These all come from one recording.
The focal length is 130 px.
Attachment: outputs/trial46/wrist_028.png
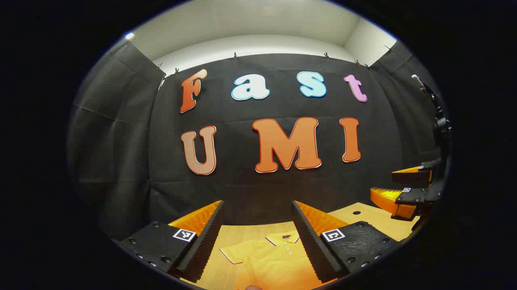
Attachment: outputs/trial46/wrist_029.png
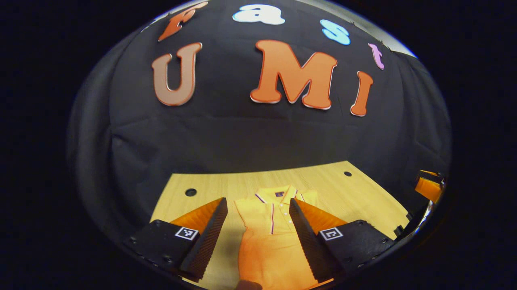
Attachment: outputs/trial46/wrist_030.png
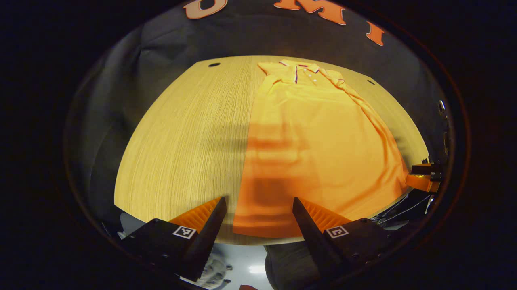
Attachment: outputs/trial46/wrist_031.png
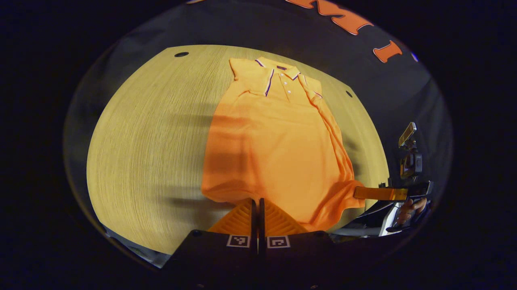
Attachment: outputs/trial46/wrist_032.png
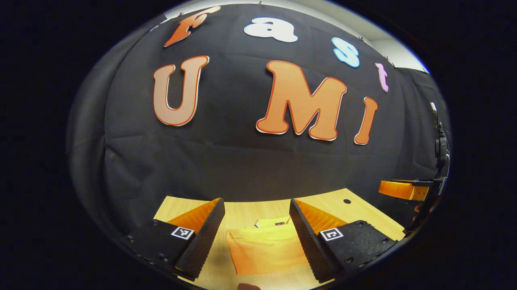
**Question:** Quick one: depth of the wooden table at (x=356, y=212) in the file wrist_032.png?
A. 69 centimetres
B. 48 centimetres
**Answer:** B. 48 centimetres

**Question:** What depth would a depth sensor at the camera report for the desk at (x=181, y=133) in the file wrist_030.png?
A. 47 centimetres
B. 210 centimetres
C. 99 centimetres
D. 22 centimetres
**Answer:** D. 22 centimetres

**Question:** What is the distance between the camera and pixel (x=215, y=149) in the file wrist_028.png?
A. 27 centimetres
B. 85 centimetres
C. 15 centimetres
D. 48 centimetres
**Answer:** D. 48 centimetres

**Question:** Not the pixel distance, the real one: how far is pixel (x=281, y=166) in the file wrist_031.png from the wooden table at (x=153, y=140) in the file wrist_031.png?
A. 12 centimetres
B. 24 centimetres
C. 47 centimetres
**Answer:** B. 24 centimetres

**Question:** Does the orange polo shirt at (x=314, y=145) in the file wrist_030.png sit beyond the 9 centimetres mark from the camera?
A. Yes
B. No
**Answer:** A. Yes

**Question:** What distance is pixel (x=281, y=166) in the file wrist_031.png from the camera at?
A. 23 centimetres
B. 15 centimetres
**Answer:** A. 23 centimetres

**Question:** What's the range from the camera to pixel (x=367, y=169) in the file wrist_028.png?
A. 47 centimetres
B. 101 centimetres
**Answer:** A. 47 centimetres

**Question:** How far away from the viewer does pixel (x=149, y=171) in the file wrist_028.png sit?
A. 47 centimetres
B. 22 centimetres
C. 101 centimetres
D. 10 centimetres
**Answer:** A. 47 centimetres

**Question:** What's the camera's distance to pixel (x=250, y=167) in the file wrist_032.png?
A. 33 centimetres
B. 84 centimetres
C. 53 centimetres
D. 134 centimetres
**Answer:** C. 53 centimetres

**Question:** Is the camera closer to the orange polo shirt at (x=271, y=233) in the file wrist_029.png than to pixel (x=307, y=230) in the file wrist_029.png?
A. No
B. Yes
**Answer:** A. No

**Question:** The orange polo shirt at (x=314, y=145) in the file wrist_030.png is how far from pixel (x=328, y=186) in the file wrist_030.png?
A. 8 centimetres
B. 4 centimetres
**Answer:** A. 8 centimetres

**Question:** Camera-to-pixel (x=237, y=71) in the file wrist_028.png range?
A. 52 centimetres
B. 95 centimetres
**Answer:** A. 52 centimetres

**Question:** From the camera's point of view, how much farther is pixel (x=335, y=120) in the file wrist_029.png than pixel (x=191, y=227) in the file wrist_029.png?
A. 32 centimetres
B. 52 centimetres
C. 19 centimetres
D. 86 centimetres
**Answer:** B. 52 centimetres

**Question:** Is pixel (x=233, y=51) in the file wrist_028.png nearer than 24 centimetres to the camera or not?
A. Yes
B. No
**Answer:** B. No

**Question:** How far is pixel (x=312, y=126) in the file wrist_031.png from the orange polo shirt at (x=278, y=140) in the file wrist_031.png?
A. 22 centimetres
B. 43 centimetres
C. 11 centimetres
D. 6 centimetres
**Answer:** C. 11 centimetres

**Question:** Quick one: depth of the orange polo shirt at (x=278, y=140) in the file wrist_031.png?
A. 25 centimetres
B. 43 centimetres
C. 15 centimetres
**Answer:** A. 25 centimetres

